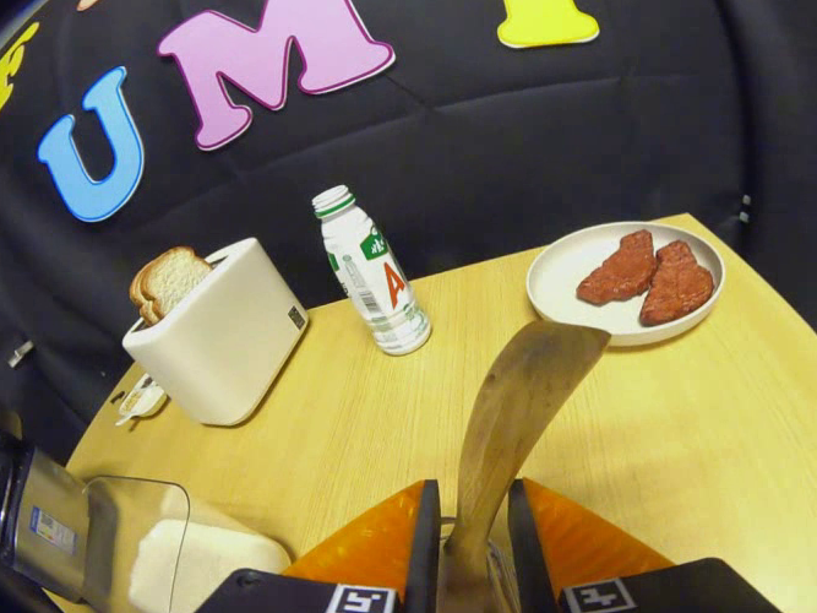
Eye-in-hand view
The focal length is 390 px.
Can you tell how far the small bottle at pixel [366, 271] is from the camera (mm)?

355

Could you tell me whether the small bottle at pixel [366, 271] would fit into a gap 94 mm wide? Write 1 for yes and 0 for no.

1

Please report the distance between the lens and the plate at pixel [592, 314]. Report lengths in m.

0.350

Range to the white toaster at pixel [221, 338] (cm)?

37.4

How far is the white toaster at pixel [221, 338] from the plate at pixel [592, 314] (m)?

0.391

